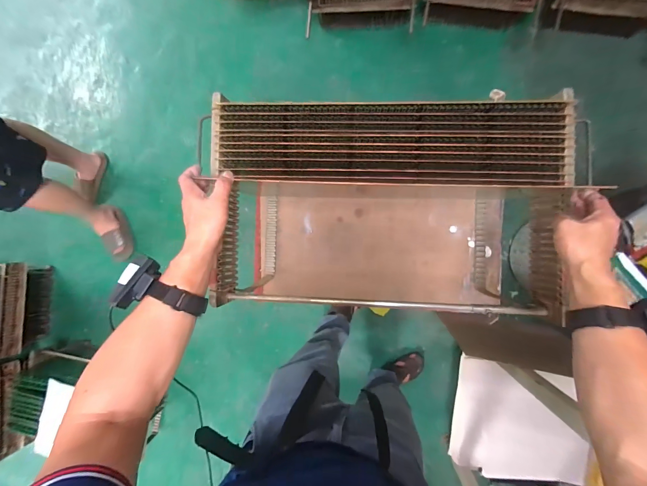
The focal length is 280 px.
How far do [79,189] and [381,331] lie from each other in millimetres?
1642

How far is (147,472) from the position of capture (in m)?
1.323

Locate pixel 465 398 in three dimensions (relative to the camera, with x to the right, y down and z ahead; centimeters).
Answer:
(56.0, 61.4, 110.9)

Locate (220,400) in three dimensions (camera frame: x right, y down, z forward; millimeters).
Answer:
(-497, 756, 1352)

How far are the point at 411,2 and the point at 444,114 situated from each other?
2.992 ft

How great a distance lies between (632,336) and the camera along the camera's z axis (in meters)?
0.312

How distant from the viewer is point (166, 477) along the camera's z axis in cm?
134.3

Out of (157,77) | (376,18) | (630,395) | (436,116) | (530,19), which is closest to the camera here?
(630,395)

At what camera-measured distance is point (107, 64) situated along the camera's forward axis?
1.440 metres

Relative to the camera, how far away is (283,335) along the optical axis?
1.287 meters

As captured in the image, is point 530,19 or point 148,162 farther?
point 148,162

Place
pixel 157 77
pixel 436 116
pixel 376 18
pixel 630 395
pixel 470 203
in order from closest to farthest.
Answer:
pixel 630 395 → pixel 436 116 → pixel 470 203 → pixel 376 18 → pixel 157 77

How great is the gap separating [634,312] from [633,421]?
0.407 feet

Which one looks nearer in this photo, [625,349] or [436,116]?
[625,349]

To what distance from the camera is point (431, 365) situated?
1.239m

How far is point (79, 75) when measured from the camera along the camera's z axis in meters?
1.451

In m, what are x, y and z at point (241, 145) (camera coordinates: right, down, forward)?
(-0.152, -0.182, 0.523)

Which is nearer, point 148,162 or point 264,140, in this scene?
point 264,140

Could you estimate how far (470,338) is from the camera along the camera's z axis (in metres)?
0.914

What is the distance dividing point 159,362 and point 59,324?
159.4 cm

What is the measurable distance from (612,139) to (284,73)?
55.75 inches

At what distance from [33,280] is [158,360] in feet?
5.359

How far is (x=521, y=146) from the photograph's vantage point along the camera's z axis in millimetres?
471
